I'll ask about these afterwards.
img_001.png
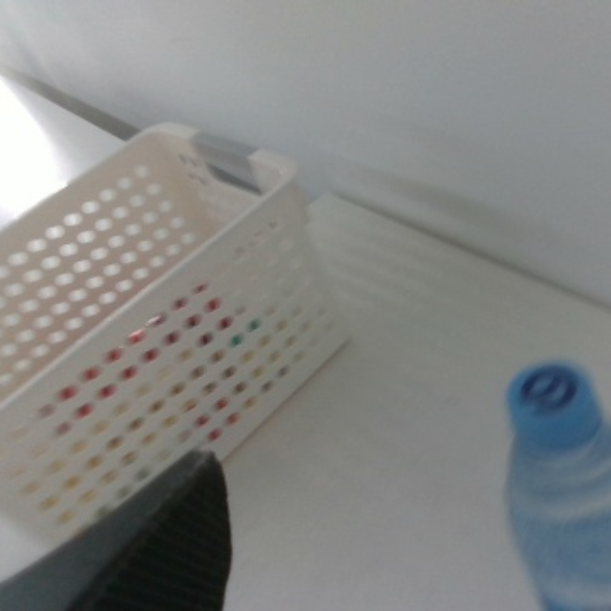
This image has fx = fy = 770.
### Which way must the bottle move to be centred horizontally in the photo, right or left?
left

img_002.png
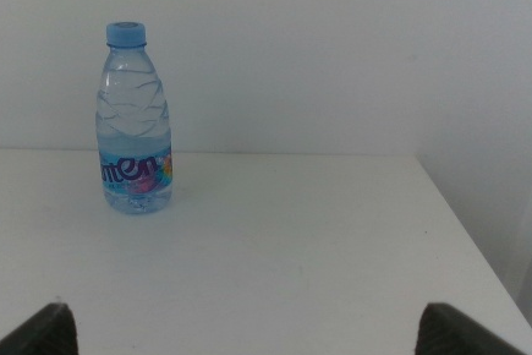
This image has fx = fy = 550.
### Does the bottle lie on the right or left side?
left

